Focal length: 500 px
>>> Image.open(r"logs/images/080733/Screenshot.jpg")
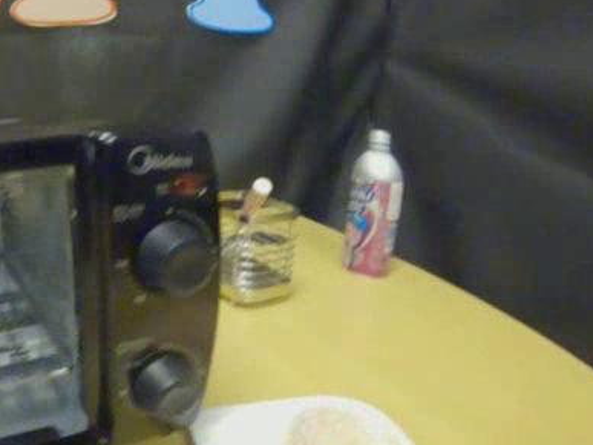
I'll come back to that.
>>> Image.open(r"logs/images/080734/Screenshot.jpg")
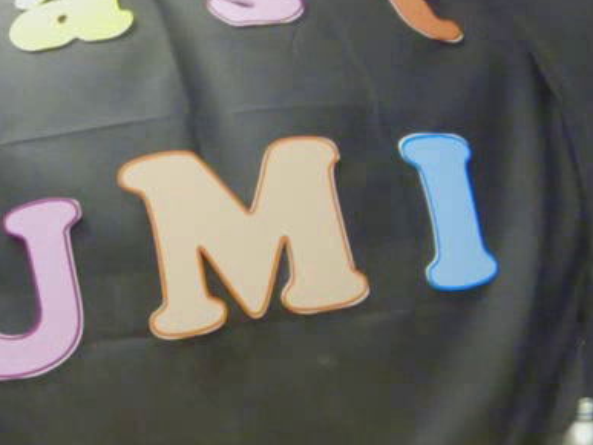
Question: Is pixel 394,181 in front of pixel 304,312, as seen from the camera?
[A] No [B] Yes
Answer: [A] No

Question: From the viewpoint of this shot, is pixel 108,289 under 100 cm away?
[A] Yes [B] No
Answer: [A] Yes

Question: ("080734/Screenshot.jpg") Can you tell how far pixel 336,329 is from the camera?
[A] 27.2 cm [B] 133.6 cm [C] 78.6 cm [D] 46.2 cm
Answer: [C] 78.6 cm

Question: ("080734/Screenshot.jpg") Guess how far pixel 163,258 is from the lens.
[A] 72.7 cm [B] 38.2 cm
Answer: [A] 72.7 cm

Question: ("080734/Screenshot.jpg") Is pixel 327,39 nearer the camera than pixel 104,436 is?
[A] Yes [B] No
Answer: [B] No

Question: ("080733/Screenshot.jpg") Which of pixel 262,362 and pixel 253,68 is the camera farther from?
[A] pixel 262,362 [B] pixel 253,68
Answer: [B] pixel 253,68

